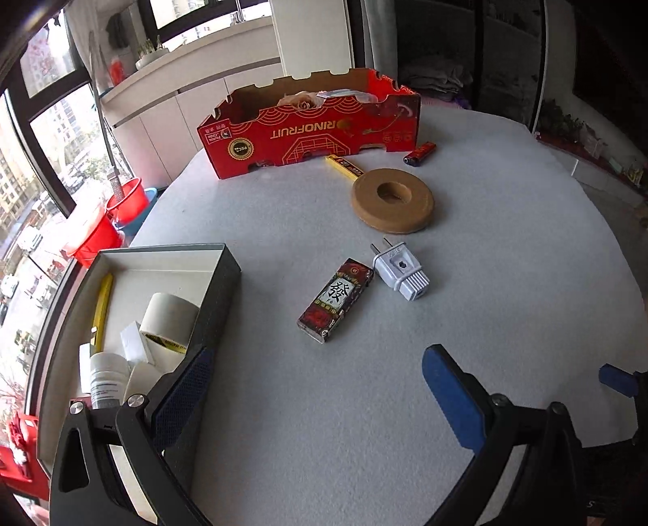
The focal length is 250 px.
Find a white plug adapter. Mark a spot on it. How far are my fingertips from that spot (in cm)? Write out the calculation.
Where the fingertips would meet: pixel (317, 341), depth ≈ 13.1 cm
White plug adapter: pixel (397, 265), depth ≈ 17.8 cm
Ahead = object depth - fingertip depth = 17.8 - 13.1 = 4.7 cm
Right of the fingertips ≈ 5.9 cm
Down from the fingertips ≈ -4.3 cm
Distance = sqrt(ahead^2 + right^2 + down^2) = sqrt(4.7^2 + 5.9^2 + (-4.3)^2) = 8.7 cm
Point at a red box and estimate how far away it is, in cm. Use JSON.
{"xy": [248, 132], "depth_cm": 26.7}
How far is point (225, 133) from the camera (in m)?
0.263
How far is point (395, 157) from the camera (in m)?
0.299
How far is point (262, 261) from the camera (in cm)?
22.0
